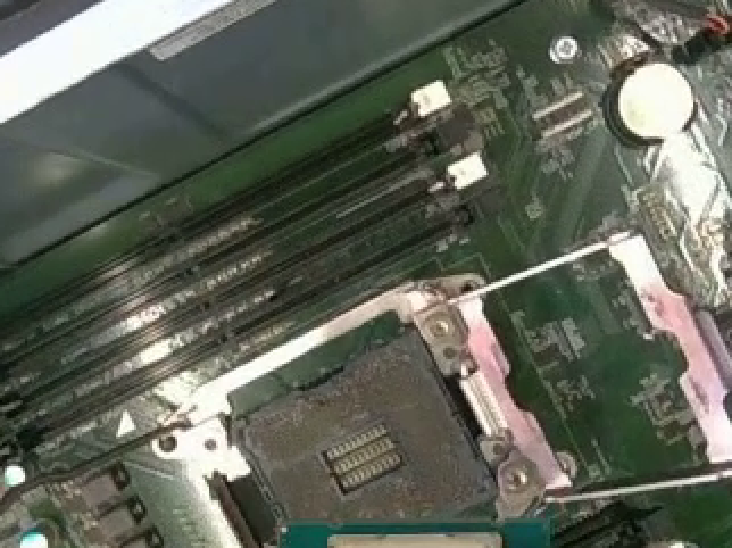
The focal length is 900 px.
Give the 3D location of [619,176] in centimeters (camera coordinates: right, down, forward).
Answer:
(7.0, -2.7, 24.8)

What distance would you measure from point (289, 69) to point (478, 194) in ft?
0.237

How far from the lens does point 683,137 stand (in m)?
0.248

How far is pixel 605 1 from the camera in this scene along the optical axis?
247mm

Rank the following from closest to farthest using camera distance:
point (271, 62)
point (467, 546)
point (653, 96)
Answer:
1. point (467, 546)
2. point (271, 62)
3. point (653, 96)

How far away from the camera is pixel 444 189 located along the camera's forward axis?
0.242m

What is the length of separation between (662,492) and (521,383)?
5.1 centimetres

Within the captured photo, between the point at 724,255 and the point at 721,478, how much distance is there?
0.203 ft

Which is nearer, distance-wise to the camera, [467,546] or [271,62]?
[467,546]

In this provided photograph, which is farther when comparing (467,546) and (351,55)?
(351,55)

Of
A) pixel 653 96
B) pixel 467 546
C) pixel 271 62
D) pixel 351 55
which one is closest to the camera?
pixel 467 546

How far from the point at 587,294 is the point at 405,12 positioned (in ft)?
0.316

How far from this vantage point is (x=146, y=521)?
25.4cm

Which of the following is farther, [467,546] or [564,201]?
[564,201]

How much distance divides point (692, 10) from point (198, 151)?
13.3 centimetres

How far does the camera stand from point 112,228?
9.88 inches

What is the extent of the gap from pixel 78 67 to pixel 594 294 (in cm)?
18.0

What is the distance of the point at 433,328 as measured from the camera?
0.806 ft

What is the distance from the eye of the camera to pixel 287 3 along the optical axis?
0.492ft

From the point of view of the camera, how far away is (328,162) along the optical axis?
0.809 feet

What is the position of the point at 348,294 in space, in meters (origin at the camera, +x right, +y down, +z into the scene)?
(-0.005, 0.006, 0.250)

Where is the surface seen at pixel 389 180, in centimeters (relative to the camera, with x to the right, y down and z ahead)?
(0.7, -2.5, 24.7)

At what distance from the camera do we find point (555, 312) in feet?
0.821
